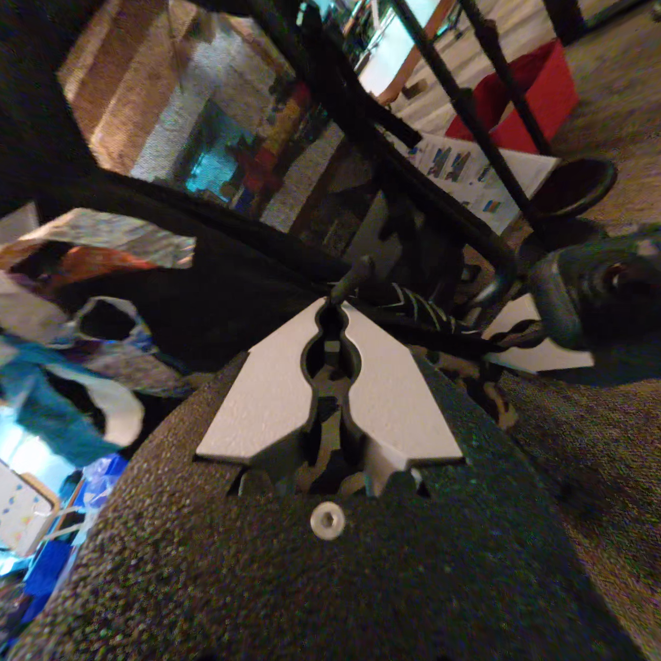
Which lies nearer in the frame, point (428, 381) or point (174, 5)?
point (428, 381)

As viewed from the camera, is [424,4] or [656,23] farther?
[656,23]

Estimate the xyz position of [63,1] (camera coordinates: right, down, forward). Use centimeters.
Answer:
(-16.0, -19.7, 16.6)

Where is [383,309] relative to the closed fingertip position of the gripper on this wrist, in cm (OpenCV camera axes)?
(4.0, -0.2, 6.0)

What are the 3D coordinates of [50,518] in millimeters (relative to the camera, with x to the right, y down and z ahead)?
(-1170, 787, 1160)

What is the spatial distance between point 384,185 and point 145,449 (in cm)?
42.0

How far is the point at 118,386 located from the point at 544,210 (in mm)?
1270

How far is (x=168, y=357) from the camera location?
0.163m

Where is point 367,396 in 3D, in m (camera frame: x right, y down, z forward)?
(0.011, 0.019, 0.080)

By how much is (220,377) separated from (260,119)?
0.295 meters

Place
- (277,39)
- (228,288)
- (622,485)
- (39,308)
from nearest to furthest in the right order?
1. (39,308)
2. (228,288)
3. (277,39)
4. (622,485)

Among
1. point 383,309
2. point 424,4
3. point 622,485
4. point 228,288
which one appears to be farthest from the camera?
point 424,4

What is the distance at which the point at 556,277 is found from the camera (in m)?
0.112

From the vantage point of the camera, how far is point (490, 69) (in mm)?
1735

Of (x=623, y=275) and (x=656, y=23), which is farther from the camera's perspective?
(x=656, y=23)

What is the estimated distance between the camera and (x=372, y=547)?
0.153 feet

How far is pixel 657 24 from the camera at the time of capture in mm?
991

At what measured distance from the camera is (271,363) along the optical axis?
0.092 meters

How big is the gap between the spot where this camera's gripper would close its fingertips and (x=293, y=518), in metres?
0.114

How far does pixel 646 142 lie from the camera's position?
842 mm

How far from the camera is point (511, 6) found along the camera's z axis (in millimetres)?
1878

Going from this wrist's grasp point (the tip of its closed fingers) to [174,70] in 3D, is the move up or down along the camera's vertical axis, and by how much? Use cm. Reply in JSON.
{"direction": "up", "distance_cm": 20.0}

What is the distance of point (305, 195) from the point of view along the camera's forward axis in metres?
0.332

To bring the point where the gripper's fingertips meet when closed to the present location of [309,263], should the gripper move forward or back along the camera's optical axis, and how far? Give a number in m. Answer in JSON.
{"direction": "forward", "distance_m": 0.075}

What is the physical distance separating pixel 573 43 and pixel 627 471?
1826 millimetres

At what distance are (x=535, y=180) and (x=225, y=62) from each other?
84.4 cm

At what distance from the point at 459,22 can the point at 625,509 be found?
374.1 centimetres
